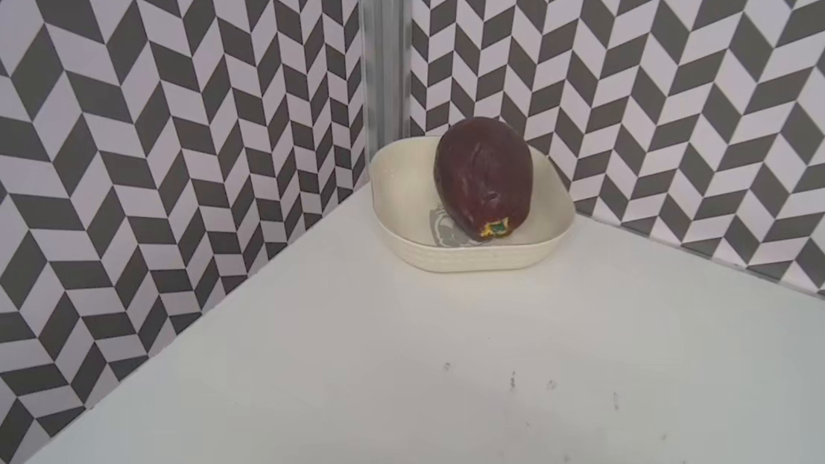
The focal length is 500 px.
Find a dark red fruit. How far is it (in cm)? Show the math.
Location: (481, 177)
Endpoints: (434, 179), (533, 179)
Size in pixels = 533 − 434 = 99 px
True size ≈ 7.4 cm
Distance from the camera = focal length × true size ÷ size in pixels = 500 × 7.4 ÷ 99 = 37.4 cm
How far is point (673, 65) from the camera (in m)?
0.358
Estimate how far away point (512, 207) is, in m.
0.375
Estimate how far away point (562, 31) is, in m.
0.386
